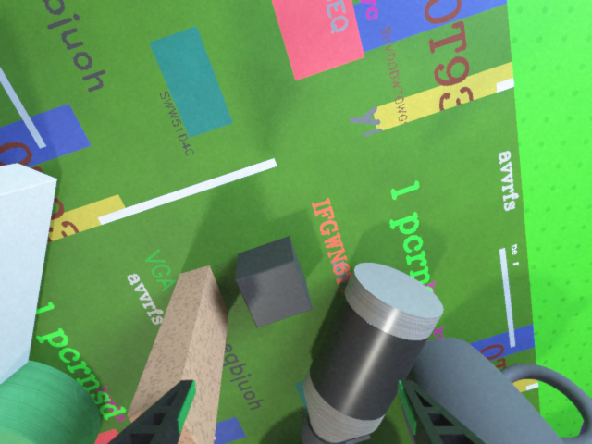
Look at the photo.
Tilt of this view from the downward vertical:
23 deg
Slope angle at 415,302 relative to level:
90 deg
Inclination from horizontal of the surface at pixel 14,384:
90 deg
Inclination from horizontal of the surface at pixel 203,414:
90 deg
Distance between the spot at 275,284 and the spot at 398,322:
6.7cm
